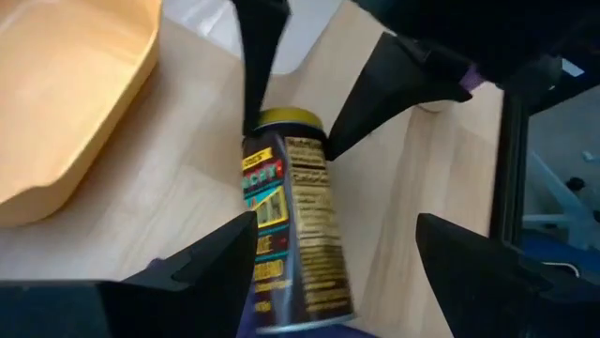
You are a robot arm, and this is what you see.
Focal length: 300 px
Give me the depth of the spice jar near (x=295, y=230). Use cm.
13.9 centimeters.
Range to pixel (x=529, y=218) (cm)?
129.2 centimeters.
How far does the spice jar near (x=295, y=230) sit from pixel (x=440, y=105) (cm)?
19.0 centimeters.
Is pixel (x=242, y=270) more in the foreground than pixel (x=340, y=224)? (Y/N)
Y.
